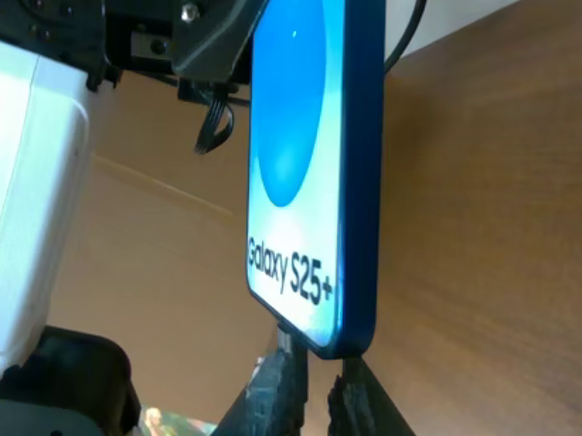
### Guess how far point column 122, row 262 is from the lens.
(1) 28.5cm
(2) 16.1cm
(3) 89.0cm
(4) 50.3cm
(3)

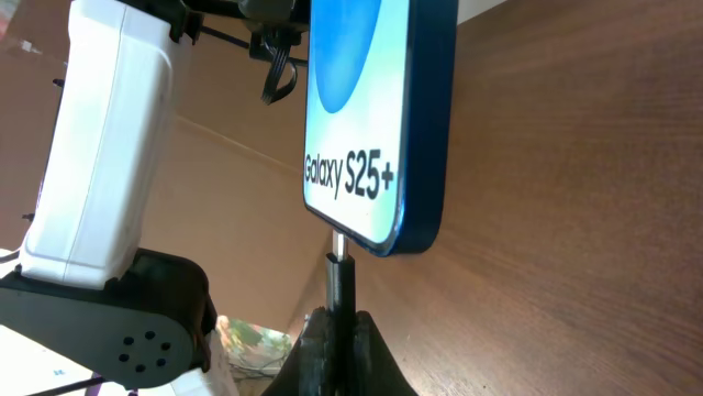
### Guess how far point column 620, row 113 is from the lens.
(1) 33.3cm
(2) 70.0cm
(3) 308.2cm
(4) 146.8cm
(1)

